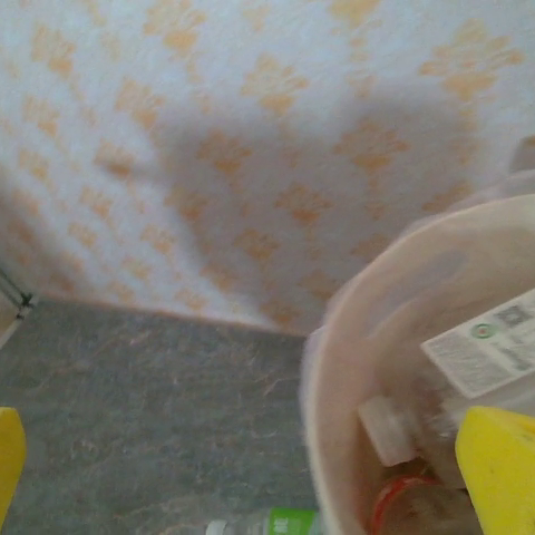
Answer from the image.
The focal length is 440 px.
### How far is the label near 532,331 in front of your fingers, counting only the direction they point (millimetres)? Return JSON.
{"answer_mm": 143}

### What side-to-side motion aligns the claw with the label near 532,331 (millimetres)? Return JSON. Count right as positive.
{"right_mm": 173}

